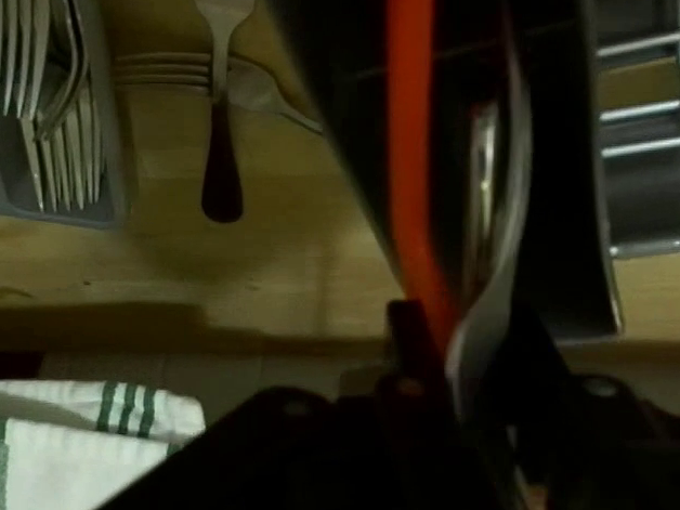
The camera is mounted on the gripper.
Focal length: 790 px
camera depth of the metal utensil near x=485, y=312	0.145 m
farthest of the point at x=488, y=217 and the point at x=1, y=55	the point at x=1, y=55
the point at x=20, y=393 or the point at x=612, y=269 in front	the point at x=612, y=269
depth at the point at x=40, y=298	0.535 m
